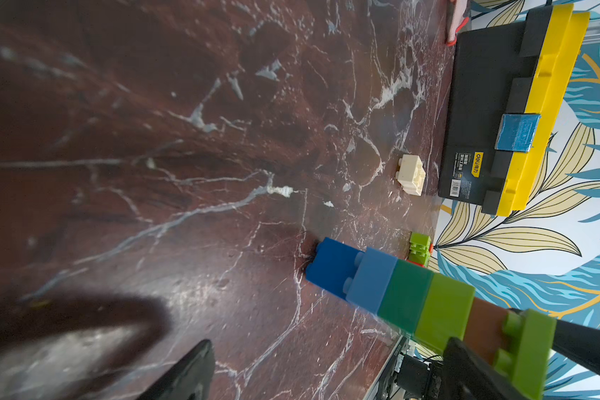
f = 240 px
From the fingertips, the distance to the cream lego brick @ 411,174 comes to 240 millimetres.
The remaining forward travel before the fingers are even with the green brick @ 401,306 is 25 millimetres.
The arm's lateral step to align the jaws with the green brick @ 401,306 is 37 millimetres right.
